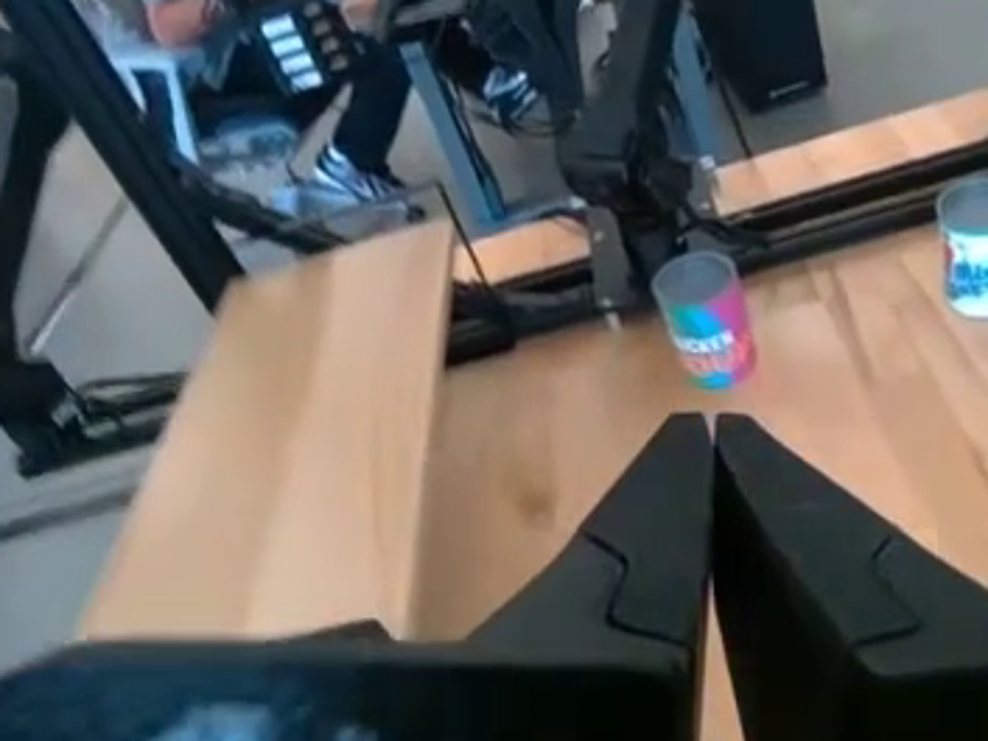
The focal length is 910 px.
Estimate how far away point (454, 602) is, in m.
0.62
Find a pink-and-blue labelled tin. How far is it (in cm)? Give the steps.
Position in the image: (701, 314)
Opposite edges: (684, 256), (735, 383)
Apparent size = √((735 − 684)² + (383 − 256)²) = 137 px
True size ≈ 10.6 cm
Distance = focal length × true size / apparent size = 910 × 10.6 / 137 = 70.4 cm
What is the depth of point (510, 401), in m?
0.77
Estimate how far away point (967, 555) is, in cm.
54.1
